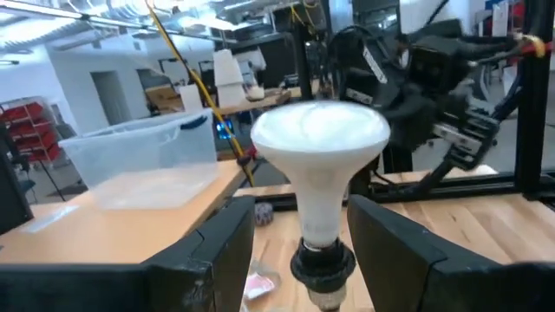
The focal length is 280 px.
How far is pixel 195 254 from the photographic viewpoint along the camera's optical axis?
6.1 cm

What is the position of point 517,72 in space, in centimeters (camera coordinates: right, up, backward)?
(48.9, 17.7, -57.2)

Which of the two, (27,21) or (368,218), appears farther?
(27,21)

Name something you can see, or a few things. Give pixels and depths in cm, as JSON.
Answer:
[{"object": "bulb", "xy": [320, 156], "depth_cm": 16.6}]

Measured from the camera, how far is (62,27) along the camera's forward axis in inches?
188.54

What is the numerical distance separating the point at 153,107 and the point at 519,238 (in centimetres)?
288.4

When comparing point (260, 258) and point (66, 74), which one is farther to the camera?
point (66, 74)

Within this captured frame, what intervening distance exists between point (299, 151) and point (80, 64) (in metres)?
6.511

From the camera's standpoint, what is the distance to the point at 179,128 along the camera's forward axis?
2.734 feet

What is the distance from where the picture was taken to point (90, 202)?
1.088 meters

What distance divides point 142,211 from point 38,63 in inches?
235.47

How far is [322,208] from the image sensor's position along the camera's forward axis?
195 mm

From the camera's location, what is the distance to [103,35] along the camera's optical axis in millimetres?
5133

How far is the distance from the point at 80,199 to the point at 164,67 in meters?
3.912

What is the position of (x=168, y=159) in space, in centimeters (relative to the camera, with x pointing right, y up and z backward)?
(-33.1, -0.4, -83.2)

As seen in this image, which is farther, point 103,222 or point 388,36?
point 103,222

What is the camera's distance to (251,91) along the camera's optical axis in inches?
98.69

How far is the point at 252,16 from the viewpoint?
16.894 feet
